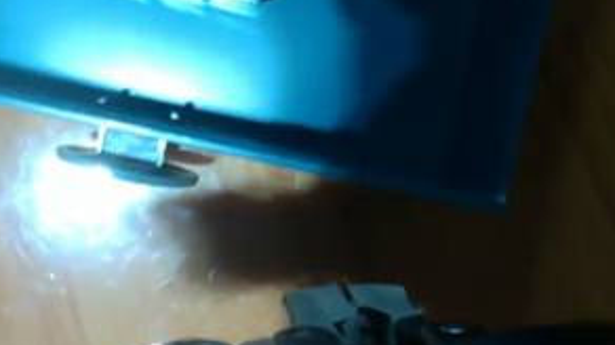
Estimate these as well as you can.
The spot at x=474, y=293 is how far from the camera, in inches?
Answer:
About 12.4 inches.
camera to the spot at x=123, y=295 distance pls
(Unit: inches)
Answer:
About 12.0 inches.
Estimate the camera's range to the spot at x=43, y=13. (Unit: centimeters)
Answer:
About 29.5 centimeters.
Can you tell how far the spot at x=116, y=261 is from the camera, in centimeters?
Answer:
About 30.5 centimeters.
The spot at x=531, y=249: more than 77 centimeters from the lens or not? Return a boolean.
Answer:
False
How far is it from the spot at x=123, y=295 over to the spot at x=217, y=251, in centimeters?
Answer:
About 3.4 centimeters.
